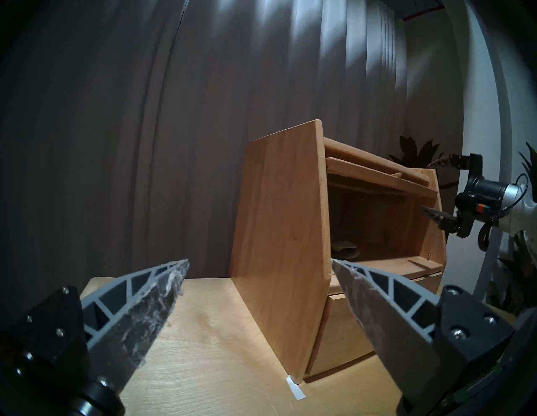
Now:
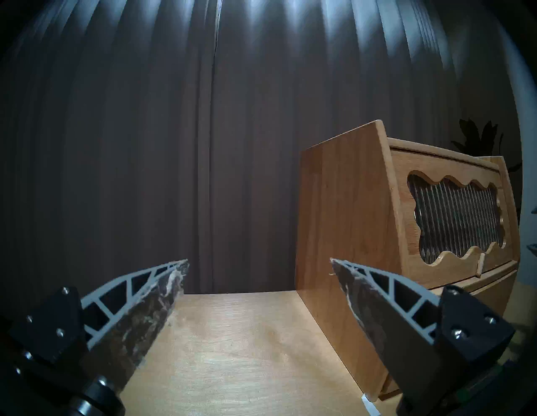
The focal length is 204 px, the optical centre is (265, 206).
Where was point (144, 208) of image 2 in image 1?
[76, 184]
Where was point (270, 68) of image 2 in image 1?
[230, 56]
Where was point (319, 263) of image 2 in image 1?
[253, 251]
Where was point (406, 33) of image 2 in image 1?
[368, 48]
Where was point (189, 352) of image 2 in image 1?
hidden
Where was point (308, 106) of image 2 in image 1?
[262, 101]
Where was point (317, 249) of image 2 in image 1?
[252, 237]
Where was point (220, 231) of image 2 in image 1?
[157, 216]
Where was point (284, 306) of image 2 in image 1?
[217, 291]
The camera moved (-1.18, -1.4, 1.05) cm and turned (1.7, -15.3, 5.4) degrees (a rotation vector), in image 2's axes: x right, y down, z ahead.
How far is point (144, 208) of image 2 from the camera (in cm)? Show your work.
Match in image 1: (76, 184)
Lens distortion: too large to triangulate
Depth by eye ≈ 94.8 cm
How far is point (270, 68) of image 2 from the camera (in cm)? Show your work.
Match in image 1: (230, 56)
Lens distortion: too large to triangulate
Depth by eye ≈ 104.2 cm
